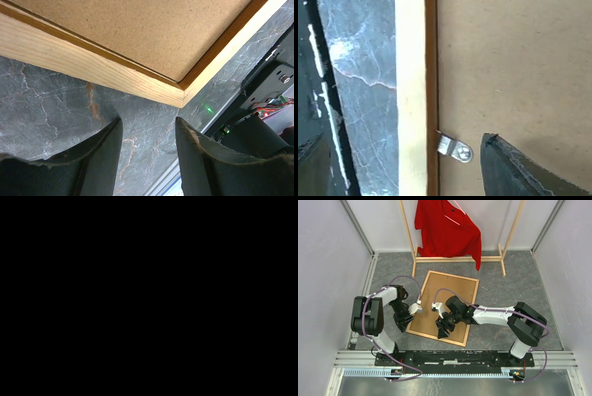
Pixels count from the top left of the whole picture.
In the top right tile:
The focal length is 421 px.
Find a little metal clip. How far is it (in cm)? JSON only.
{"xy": [453, 147], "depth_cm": 19.0}
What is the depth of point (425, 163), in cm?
18.5
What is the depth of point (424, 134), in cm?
18.4
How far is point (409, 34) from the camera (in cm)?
18.1
